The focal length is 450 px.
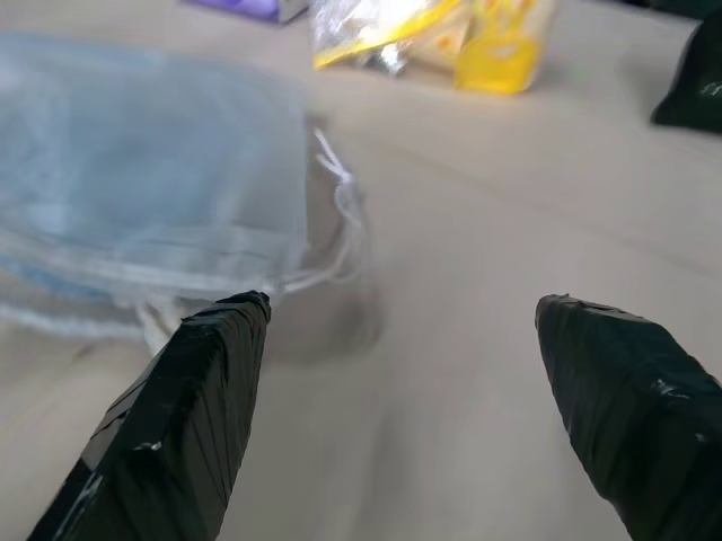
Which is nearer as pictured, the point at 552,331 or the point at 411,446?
the point at 552,331

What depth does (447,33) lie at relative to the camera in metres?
0.32

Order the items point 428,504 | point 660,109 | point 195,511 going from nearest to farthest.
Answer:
point 195,511
point 428,504
point 660,109

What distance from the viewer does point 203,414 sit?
0.06 metres

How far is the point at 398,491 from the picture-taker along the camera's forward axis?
0.461 feet

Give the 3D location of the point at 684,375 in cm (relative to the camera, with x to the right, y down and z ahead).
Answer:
(4.7, 1.5, 6.3)

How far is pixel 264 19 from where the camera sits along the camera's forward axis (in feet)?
1.30

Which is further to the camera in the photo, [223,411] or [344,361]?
[344,361]

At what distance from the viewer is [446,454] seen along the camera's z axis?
14.8 centimetres

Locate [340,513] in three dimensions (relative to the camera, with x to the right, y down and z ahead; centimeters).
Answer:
(-0.5, 7.4, 13.5)

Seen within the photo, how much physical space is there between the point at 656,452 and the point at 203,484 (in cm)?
6.4

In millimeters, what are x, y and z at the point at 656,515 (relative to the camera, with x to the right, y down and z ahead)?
(43, 35, 63)

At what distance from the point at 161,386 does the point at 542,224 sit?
22.0 centimetres

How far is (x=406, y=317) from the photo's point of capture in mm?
183

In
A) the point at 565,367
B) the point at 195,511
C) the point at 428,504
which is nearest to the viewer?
the point at 195,511

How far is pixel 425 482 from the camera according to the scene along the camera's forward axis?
5.60 inches

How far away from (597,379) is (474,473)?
8.4cm

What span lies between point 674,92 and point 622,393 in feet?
1.10

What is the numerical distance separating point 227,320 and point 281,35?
0.37m

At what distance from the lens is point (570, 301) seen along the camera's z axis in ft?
0.30

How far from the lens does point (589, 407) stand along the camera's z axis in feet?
0.25

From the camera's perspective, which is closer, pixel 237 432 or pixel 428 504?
pixel 237 432
